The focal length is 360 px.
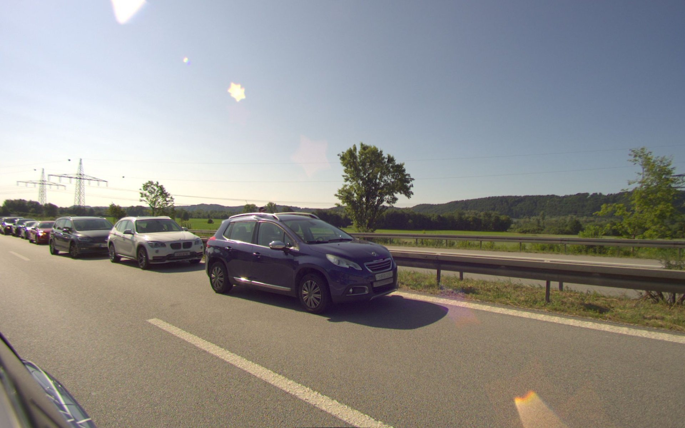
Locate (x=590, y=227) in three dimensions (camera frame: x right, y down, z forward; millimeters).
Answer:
(13563, 762, 19009)

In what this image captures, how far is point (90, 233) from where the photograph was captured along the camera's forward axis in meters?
14.2

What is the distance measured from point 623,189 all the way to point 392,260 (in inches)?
772

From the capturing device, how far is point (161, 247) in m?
10.4

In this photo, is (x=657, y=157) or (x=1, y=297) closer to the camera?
(x=1, y=297)

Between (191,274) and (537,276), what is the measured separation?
8036 mm

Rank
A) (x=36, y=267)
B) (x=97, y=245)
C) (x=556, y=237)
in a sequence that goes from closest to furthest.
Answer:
1. (x=36, y=267)
2. (x=97, y=245)
3. (x=556, y=237)

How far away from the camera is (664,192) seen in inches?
696

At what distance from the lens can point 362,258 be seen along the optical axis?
539 centimetres

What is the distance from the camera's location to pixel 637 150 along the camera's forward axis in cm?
1886

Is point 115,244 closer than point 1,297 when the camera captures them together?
No

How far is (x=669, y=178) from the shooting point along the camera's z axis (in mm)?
18296

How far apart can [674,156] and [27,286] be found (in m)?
26.4

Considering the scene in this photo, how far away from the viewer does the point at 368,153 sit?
29925 millimetres

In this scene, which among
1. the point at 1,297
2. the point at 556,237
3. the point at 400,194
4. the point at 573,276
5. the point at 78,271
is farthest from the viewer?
the point at 400,194

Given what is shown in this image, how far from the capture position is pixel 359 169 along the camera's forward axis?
98.6 feet

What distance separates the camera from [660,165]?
58.5 feet

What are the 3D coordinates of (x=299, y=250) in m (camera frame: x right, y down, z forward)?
(-0.59, 0.57, 5.63)

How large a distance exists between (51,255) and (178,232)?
8.43m

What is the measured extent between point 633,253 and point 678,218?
8.70 feet

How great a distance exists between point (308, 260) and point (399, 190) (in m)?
24.8

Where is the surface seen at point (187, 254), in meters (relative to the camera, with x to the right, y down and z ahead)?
(-4.53, 1.23, 10.75)
